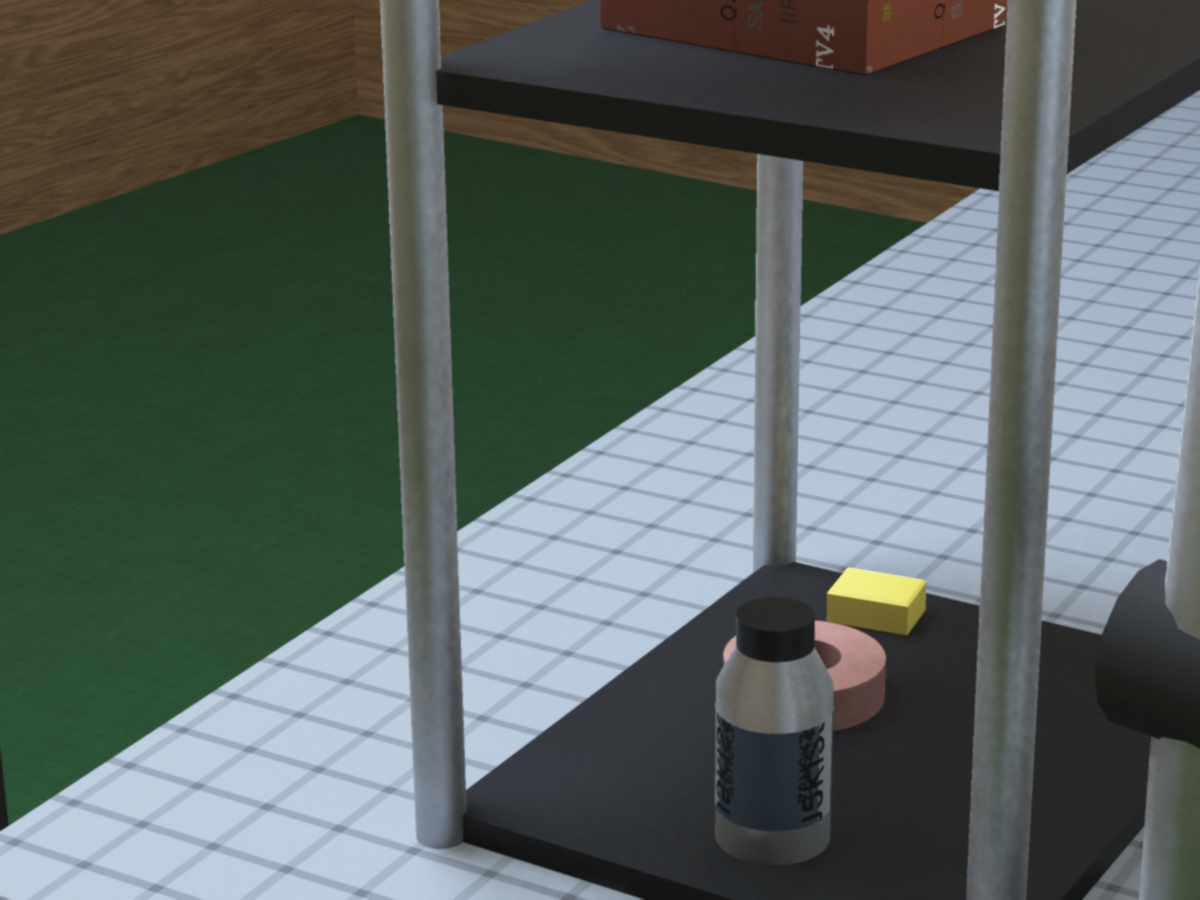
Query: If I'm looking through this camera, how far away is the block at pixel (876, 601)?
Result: The distance between the lens and the block at pixel (876, 601) is 1222 mm.
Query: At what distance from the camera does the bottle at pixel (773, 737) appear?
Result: The estimated depth of the bottle at pixel (773, 737) from the camera is 1020 mm.
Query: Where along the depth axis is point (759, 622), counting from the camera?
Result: From the viewpoint of this photo, point (759, 622) is 1019 mm away.
